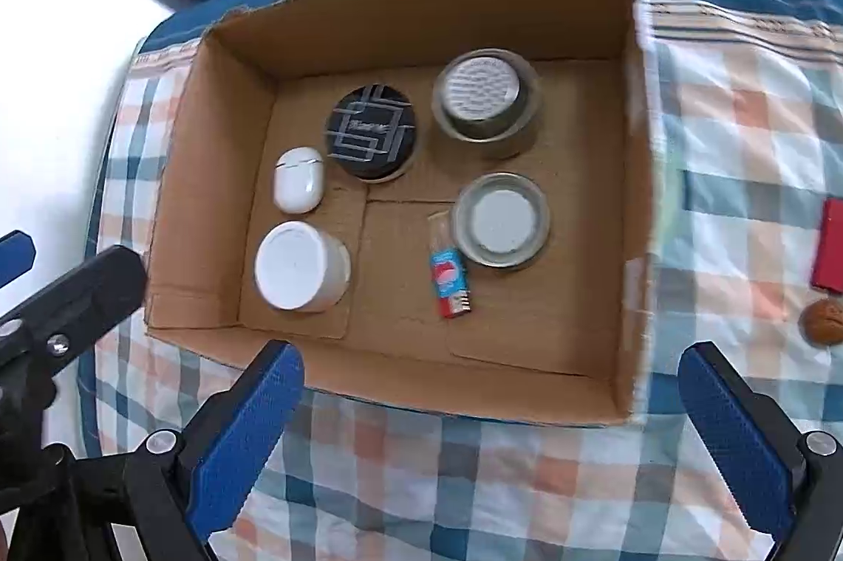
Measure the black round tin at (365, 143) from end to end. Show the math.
Real size ≈ 7.4 cm
Edge pixels: (349, 174), (395, 89)
Size in the image = √((395 − 349)² + (174 − 89)²) = 97 px
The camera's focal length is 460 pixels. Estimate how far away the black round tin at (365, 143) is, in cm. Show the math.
Distance from the camera = focal length × real size ÷ size in the image = 460 × 7.4 ÷ 97 = 35.1 cm
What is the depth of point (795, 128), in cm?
28.7
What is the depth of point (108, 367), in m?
0.398
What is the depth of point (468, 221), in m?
0.305
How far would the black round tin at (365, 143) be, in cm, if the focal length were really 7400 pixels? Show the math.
Distance from the camera = focal length × real size ÷ size in the image = 7400 × 7.4 ÷ 97 = 564.5 cm
